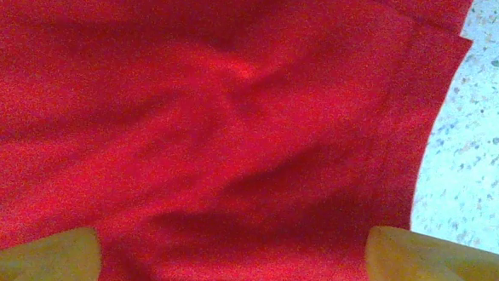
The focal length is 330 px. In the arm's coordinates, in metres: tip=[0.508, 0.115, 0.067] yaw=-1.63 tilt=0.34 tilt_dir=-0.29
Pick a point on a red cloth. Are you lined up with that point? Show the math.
Red cloth: at (212, 89)
Spot straight below the gripper: (222, 186)
Gap right in the image ≈ -0.003 m
Gap up in the image ≈ 0.041 m
Image right, in the arm's axes = (cos(yaw), sin(yaw)) = (cos(-1.63), sin(-1.63)) = (-0.059, -0.998)
Image up, in the arm's axes = (-sin(yaw), cos(yaw)) = (0.998, -0.059)
Move = gap right × image right + gap up × image up = -0.003 × (-0.059, -0.998) + 0.041 × (0.998, -0.059) = (0.041, 0.001) m
Goal = tip + move = (0.508, 0.115) + (0.041, 0.001) = (0.549, 0.116) m
Length of the move = √(0.041² + 0.001²) = 0.041 m
Lined up (within 0.02 m)? 0.041 ≥ 0.02, so no
